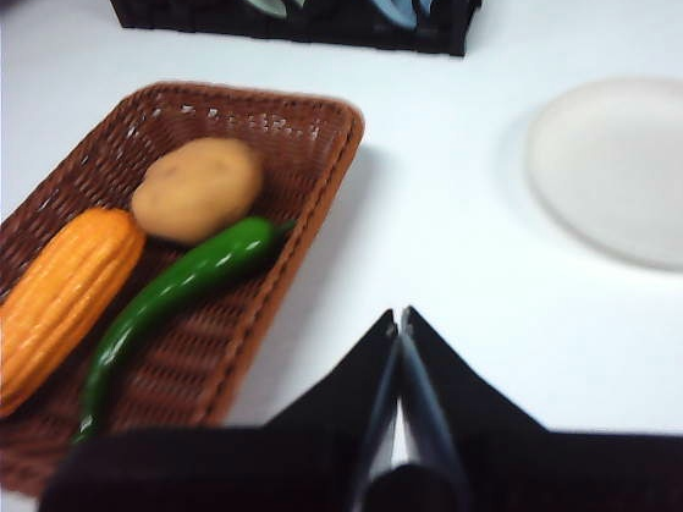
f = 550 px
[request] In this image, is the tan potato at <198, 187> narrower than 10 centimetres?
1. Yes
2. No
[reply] 1.
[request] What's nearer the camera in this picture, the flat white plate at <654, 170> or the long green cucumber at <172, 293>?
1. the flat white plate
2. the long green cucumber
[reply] 2.
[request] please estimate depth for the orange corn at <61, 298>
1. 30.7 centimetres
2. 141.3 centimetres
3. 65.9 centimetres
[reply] 1.
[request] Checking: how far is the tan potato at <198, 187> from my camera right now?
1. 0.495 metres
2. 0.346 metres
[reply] 2.
